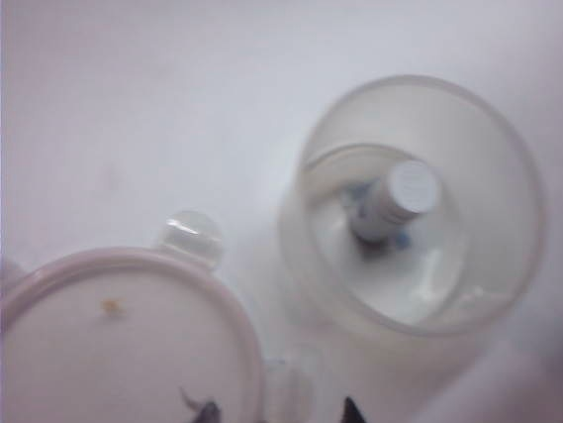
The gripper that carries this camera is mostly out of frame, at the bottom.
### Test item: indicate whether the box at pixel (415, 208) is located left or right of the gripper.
Right, as far as I can tell.

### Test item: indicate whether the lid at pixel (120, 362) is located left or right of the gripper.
Left, as far as I can tell.

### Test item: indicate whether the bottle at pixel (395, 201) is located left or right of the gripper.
Right, as far as I can tell.

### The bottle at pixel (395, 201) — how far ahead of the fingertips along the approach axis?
About 17.0 cm along the axis.

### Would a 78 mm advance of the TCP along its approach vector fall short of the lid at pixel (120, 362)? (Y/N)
Y.

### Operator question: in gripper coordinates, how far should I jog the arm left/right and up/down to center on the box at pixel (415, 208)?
Move the gripper 5.9 cm right and 2.9 cm down.

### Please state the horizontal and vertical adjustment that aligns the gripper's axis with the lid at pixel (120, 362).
Shift 10.5 cm left and 10.2 cm down.

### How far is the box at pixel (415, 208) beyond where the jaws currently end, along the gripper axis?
Something like 16.7 cm.

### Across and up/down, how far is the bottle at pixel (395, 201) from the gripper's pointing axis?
It's 4.8 cm right and 2.6 cm down.

